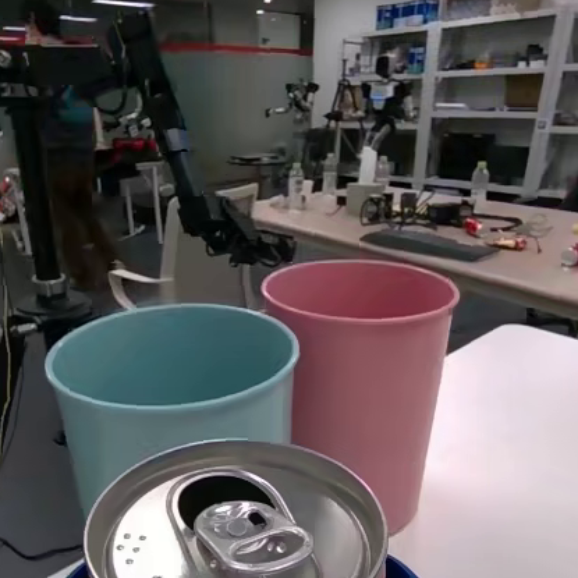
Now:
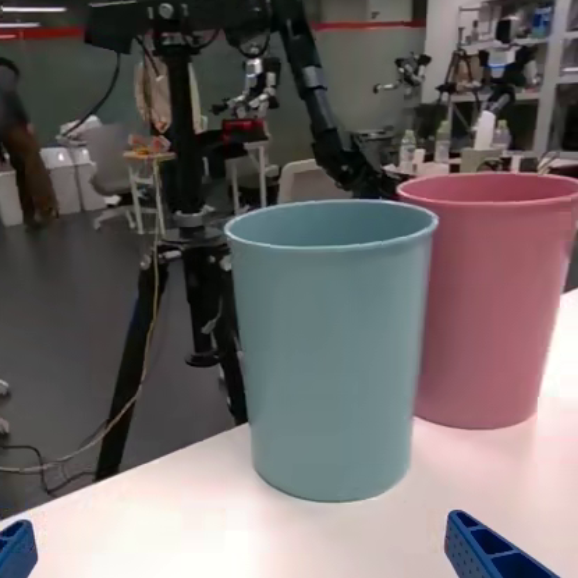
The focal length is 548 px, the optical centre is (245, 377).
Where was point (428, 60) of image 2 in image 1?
[316, 87]
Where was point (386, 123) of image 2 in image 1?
[278, 145]
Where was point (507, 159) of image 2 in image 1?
[389, 195]
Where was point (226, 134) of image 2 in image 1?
[118, 153]
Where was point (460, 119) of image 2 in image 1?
[347, 144]
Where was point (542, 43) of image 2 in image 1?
[417, 79]
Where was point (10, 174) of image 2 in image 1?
out of view
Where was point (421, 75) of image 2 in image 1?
[310, 102]
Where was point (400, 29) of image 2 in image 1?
[289, 56]
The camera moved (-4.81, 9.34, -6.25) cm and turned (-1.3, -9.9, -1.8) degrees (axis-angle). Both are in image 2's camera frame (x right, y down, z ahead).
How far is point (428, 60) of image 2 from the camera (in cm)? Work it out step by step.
Same point in image 1: (316, 87)
Lens distortion: small
Corrected for the turn = (316, 87) rotated by (1.3, 9.9, 1.8) degrees = (427, 63)
Parallax in y = 63 - 60 = 3 px, too small to triangulate
Depth ~ 685.5 cm
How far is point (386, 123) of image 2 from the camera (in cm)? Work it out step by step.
Same point in image 1: (278, 145)
Lens distortion: small
Corrected for the turn = (278, 145) rotated by (1.3, 9.9, 1.8) degrees = (384, 126)
Parallax in y = 126 - 123 = 3 px, too small to triangulate
Depth ~ 732.5 cm
